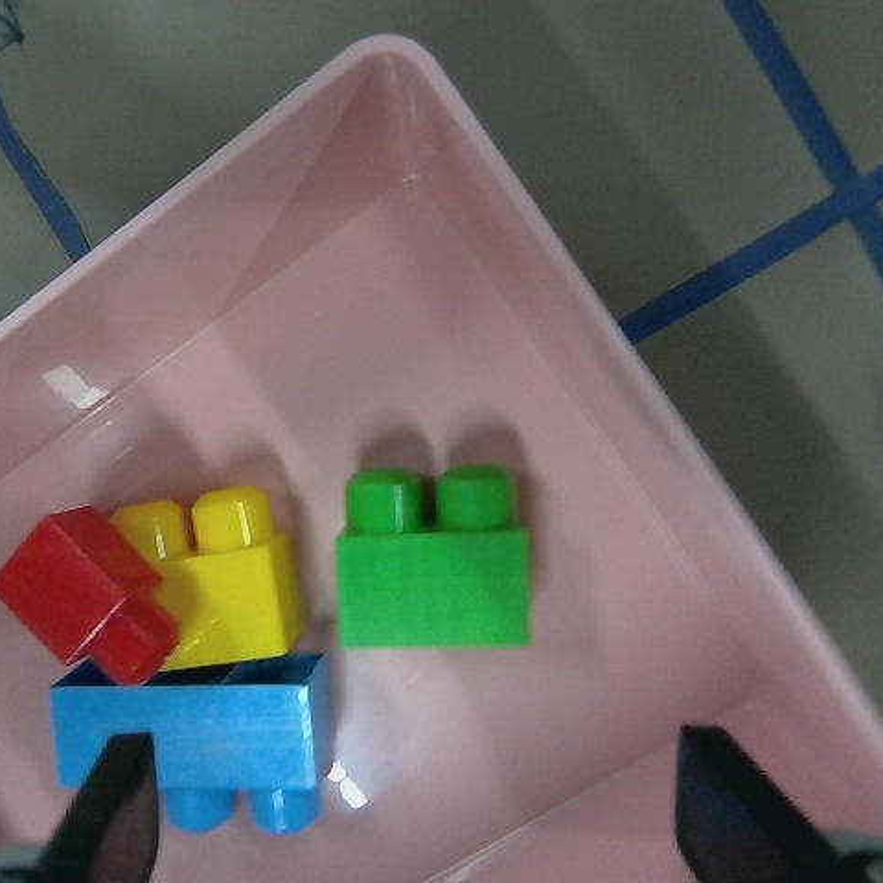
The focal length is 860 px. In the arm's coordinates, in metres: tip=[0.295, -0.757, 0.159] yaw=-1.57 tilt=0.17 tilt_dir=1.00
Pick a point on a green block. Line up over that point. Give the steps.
Green block: at (424, 580)
Where the gripper would land: (439, 612)
Gap right in the image ≈ -0.005 m
Gap up in the image ≈ 0.010 m
Image right, in the arm's axes = (cos(yaw), sin(yaw)) = (cos(-1.57), sin(-1.57)) = (0.001, -1.000)
Image up, in the arm's axes = (-sin(yaw), cos(yaw)) = (1.000, 0.001)
Move = gap right × image right + gap up × image up = -0.005 × (0.001, -1.000) + 0.010 × (1.000, 0.001) = (0.010, 0.005) m
New position = tip + move = (0.295, -0.757) + (0.010, 0.005) = (0.305, -0.752) m
Length of the move = √(0.010² + 0.005²) = 0.011 m
Lined up before moving (within 0.02 m)? 0.011 < 0.02, so yes
